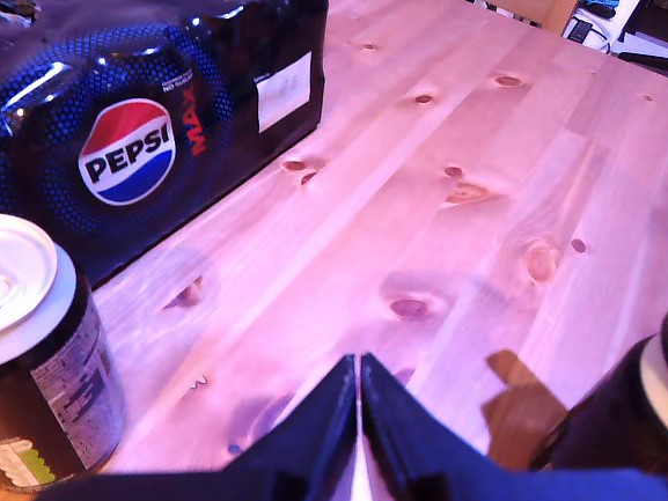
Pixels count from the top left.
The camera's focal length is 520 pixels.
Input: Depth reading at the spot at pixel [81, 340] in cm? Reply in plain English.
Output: Estimated at 18.3 cm.
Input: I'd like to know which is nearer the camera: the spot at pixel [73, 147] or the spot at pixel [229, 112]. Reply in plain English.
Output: The spot at pixel [73, 147] is nearer the lens.
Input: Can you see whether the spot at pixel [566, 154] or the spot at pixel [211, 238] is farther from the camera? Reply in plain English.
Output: Farther: the spot at pixel [566, 154]
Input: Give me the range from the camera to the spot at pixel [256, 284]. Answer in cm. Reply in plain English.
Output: Its depth is about 32.2 cm.
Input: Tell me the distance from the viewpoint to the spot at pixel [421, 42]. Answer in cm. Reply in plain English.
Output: It's roughly 57.2 cm from the lens.
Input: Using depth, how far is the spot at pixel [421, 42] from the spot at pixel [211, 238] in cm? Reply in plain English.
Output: 36.3 cm
